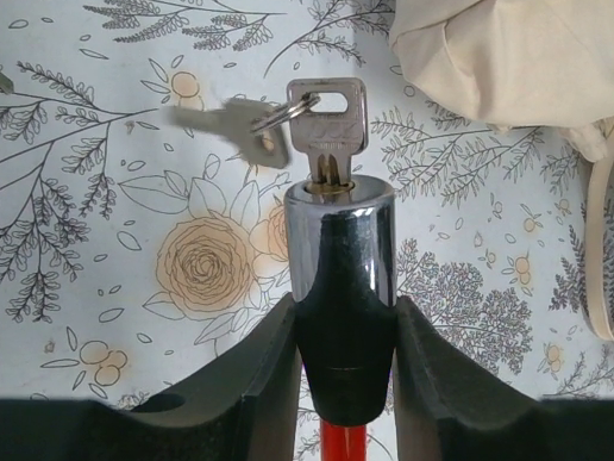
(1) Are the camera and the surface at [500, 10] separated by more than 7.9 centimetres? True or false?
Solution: true
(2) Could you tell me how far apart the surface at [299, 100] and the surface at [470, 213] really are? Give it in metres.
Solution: Around 0.181 metres, point to point.
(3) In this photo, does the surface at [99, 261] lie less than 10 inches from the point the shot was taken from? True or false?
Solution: true
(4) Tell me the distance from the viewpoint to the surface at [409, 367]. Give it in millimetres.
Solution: The surface at [409, 367] sits about 93 millimetres away.
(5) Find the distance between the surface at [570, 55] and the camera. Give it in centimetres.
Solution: Roughly 21.0 centimetres.
